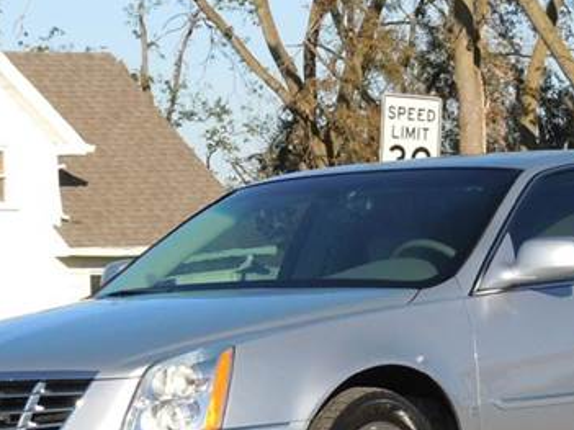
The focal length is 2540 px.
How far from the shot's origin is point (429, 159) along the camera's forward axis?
416 inches

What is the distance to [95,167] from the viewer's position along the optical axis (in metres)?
48.8

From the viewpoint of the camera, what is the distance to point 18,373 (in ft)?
28.9

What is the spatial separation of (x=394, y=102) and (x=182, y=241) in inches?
334

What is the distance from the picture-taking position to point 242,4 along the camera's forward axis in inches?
1814

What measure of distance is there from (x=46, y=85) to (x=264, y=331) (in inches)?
1655

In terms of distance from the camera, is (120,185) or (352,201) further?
(120,185)

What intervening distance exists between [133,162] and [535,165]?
1543 inches

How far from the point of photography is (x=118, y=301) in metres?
9.97

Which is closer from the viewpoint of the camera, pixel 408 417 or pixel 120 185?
pixel 408 417

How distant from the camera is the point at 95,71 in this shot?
5169cm

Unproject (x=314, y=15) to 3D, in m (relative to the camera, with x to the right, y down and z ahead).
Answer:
(0.50, -3.56, 45.46)

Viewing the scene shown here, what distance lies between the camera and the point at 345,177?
10571mm

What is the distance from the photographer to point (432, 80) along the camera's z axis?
4650 centimetres

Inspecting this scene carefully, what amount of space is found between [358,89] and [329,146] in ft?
3.79

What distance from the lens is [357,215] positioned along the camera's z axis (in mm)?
10166

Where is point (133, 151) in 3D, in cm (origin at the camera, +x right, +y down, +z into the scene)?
(-298, -124, 4950)

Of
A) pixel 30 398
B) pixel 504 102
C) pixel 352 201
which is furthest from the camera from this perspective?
pixel 504 102

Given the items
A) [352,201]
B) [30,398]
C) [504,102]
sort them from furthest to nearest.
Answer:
[504,102], [352,201], [30,398]

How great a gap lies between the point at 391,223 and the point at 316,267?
0.36 meters

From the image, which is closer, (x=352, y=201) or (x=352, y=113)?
(x=352, y=201)

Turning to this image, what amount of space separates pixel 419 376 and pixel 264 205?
1779mm

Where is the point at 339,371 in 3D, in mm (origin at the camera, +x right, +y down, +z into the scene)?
(182, 547, 8839)
